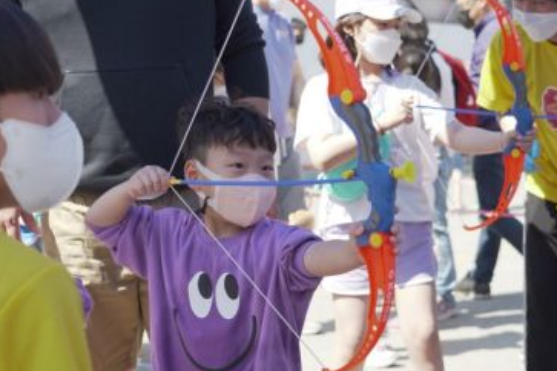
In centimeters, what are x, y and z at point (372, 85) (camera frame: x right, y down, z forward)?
(32, -35, 398)

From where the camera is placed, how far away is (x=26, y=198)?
1617 mm

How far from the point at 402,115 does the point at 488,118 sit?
6.03 feet

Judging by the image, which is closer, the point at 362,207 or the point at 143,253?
the point at 143,253

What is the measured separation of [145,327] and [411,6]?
5.48ft

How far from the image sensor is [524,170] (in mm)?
4015

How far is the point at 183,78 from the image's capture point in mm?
3012

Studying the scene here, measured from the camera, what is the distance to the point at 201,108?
111 inches

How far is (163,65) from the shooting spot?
9.82 feet

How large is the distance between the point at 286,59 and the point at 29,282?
484 cm

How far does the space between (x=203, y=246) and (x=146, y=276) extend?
0.17 m

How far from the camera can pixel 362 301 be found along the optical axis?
3920mm

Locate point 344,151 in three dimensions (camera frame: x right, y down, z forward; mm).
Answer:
(210, -110, 3662)

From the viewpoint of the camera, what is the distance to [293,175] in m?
6.50

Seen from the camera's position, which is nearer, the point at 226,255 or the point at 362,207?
the point at 226,255

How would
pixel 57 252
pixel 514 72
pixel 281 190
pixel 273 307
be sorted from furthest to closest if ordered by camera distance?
pixel 281 190 → pixel 514 72 → pixel 57 252 → pixel 273 307

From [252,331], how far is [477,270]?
4996 mm

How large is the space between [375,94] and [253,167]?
134cm

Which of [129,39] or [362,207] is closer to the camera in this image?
[129,39]

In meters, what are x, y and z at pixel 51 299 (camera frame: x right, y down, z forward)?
(-0.28, 0.14, 1.42)

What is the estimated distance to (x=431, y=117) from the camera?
4.03 metres

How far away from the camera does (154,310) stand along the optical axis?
277cm

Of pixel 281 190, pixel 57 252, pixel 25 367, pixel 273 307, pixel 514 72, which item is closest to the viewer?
pixel 25 367
